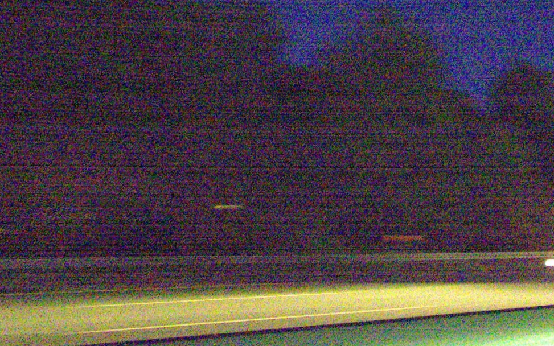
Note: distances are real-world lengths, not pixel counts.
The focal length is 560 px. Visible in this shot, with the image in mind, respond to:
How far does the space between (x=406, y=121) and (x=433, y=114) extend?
1657 mm

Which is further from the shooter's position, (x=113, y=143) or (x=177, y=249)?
(x=113, y=143)

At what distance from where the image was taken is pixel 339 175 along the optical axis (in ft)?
105

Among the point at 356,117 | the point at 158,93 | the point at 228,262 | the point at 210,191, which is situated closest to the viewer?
the point at 228,262

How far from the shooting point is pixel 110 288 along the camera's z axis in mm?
15895

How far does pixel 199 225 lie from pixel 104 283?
5356 mm

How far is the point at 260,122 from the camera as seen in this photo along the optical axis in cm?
2723

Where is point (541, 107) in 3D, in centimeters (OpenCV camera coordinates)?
(1965, -482, 3988)

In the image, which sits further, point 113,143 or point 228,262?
point 113,143

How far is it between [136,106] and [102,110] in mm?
2395

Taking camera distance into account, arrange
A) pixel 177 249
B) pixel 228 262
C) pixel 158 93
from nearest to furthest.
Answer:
pixel 228 262, pixel 177 249, pixel 158 93

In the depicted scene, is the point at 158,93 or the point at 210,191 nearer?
the point at 210,191

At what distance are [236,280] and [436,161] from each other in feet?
50.7

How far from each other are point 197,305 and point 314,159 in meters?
15.8

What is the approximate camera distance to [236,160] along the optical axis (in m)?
25.2

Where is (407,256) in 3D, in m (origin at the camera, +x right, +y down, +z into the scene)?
(5.69, 3.50, 23.69)

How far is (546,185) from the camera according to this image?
37408mm

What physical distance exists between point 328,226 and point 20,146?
43.2ft

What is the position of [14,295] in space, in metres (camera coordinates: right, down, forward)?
(-6.20, 2.86, 14.41)

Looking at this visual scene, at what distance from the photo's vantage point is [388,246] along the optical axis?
28.3 m

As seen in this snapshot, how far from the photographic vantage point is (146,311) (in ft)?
35.9

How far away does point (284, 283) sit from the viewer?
55.4 ft

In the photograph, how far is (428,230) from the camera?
1215 inches
